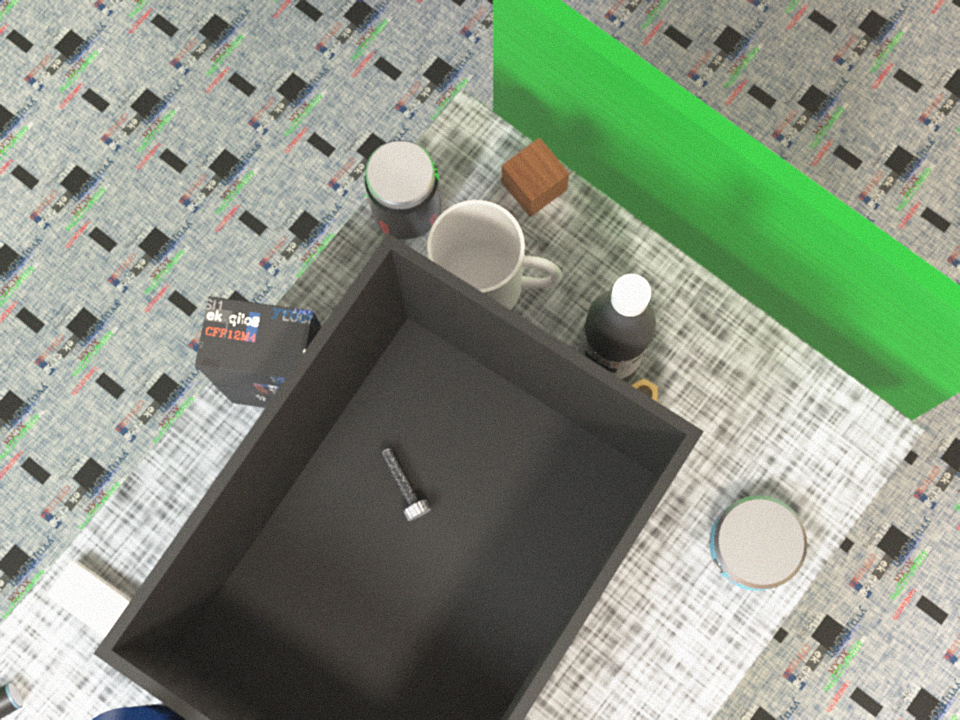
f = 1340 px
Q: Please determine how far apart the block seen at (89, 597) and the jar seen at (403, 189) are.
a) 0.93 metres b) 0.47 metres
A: b
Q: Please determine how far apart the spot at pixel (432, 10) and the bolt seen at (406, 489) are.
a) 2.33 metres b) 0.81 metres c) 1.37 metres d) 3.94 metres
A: c
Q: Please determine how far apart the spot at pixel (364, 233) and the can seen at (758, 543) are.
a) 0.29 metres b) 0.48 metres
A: b
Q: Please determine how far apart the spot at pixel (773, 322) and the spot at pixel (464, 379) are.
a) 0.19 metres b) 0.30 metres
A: b
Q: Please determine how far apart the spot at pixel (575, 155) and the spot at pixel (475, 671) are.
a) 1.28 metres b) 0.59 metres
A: b
